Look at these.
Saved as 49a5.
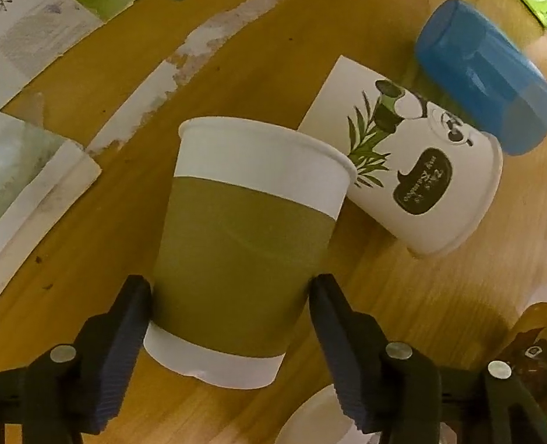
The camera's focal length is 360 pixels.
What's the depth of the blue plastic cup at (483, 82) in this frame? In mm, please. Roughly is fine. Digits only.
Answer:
181
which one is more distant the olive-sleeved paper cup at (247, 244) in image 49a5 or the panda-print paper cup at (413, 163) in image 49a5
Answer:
panda-print paper cup
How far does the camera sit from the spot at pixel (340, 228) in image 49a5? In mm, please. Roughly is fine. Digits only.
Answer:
183
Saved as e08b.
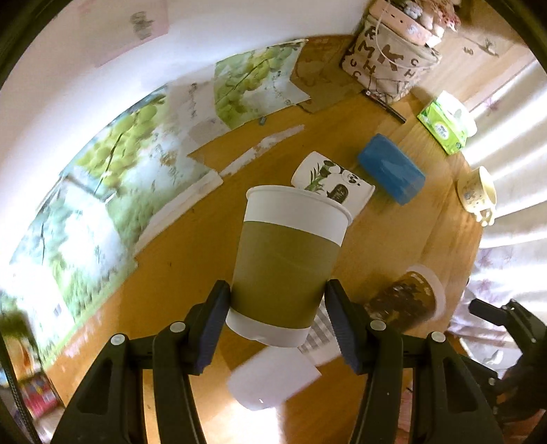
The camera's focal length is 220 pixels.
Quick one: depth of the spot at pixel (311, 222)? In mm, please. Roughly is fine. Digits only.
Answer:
101
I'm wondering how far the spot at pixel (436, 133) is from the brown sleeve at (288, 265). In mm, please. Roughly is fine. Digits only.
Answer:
515
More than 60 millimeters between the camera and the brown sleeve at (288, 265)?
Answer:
yes
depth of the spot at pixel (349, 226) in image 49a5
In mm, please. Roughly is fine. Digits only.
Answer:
185
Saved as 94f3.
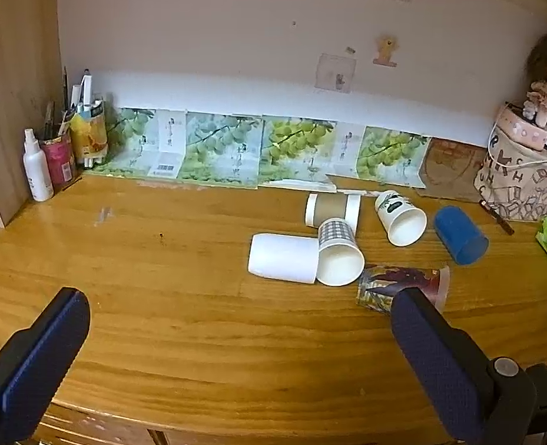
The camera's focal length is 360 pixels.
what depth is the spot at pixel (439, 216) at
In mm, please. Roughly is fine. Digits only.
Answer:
598
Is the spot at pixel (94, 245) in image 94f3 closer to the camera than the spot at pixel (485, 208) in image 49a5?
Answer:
no
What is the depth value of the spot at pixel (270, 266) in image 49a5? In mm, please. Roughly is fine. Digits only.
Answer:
104
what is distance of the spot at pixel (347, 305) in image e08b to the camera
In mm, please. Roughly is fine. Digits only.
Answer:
87
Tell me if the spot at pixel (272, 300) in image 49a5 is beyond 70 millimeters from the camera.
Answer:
yes
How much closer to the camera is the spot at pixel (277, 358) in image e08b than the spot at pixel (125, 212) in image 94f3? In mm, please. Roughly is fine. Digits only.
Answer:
381
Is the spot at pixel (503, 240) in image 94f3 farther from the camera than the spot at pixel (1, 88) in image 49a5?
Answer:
yes
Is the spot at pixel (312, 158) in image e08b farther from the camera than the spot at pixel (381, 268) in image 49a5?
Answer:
yes
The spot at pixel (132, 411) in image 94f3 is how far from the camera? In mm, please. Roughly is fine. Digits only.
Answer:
319
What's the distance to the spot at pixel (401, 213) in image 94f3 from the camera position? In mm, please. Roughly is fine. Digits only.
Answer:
546
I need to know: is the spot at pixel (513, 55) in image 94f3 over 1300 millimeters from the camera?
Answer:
no
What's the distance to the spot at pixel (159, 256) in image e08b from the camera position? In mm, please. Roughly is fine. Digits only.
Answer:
230
